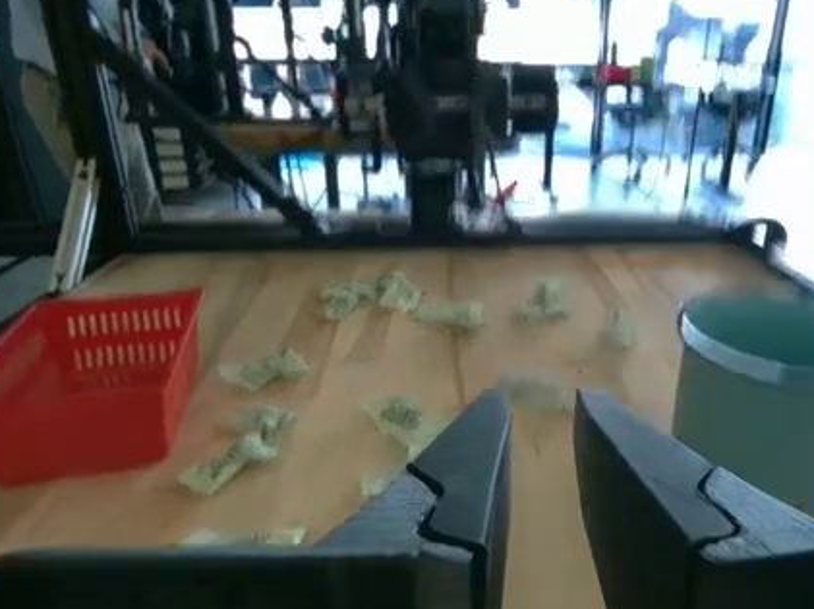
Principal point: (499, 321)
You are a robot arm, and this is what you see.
(1) Give the 3D coordinates of the teal cup relative to the camera origin, in m, with the axis convention x right, y down, z forward.
Solution: (0.176, 0.014, 0.363)
